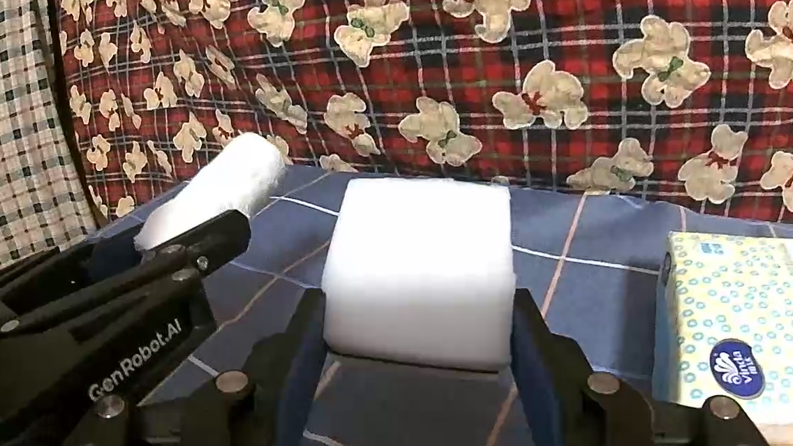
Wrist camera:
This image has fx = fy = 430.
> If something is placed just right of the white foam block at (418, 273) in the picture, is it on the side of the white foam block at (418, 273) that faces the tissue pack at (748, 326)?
yes
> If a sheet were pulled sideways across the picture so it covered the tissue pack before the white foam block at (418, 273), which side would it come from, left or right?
right
